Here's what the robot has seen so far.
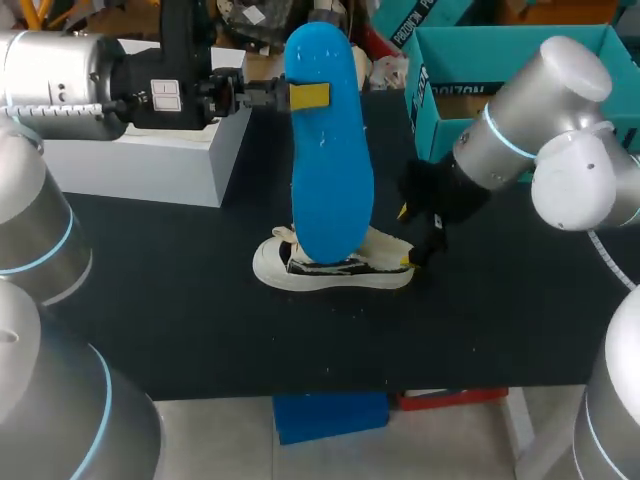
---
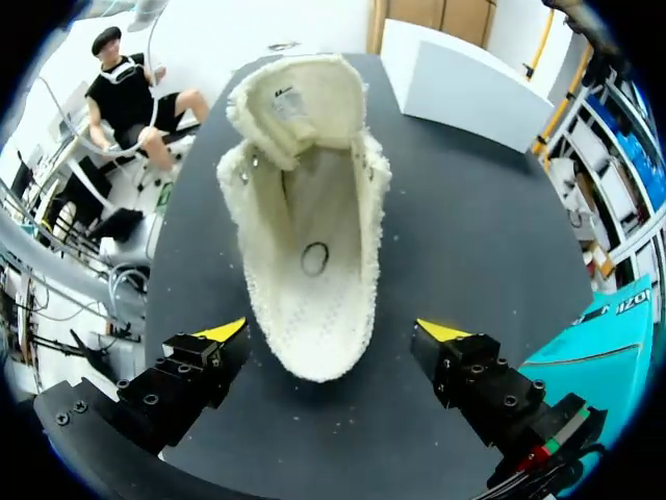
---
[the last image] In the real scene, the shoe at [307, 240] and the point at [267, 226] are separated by two inches, point to point.
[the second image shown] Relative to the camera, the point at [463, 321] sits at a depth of seven inches.
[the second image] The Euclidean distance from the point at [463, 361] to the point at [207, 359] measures four inches.
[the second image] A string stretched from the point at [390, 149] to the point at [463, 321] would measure nine inches.
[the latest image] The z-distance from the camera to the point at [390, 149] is ten inches.
